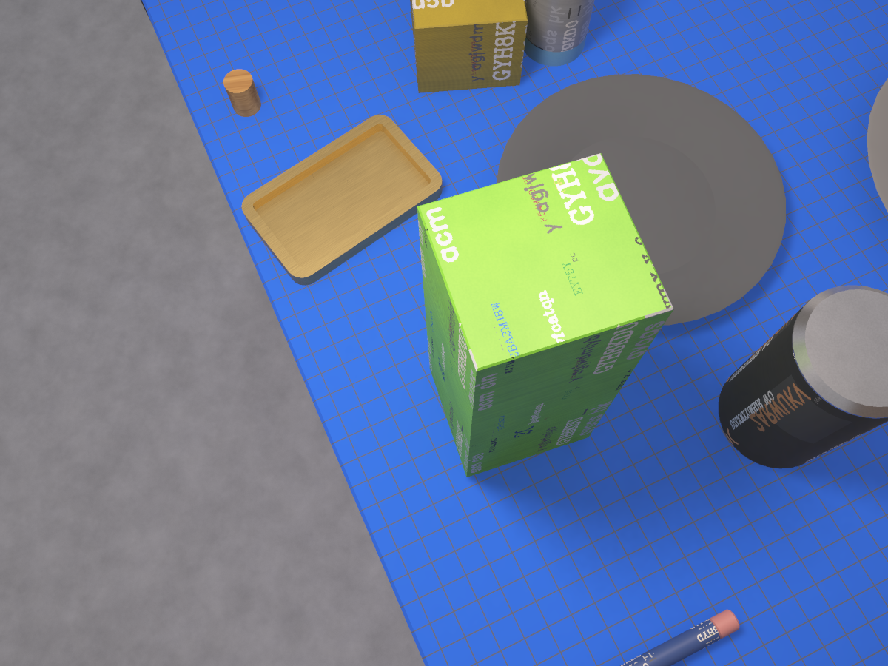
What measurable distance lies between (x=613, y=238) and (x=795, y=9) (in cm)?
40.6

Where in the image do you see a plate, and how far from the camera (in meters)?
[669, 179], 0.542 meters

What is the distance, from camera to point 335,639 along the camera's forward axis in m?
1.285

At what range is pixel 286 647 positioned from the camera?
1281mm

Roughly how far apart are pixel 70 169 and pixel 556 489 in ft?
4.753

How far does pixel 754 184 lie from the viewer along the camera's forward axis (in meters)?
0.529

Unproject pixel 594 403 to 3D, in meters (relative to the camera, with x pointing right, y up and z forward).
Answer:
(0.075, -0.035, 0.402)

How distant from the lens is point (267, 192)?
20.98 inches

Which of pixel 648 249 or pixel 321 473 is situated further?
pixel 321 473

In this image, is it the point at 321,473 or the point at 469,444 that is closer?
the point at 469,444

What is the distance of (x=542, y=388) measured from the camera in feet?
1.119

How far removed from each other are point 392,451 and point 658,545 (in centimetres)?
16.3

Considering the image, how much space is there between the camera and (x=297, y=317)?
513 mm

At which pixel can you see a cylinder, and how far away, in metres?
(242, 92), 0.544 metres

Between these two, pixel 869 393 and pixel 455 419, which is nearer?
pixel 869 393

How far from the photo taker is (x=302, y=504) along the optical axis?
1.362 meters

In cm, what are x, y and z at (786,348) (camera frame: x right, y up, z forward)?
(16.4, -0.8, 38.5)

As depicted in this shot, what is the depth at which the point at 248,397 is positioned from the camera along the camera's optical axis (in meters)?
1.430

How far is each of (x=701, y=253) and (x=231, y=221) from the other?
1196mm
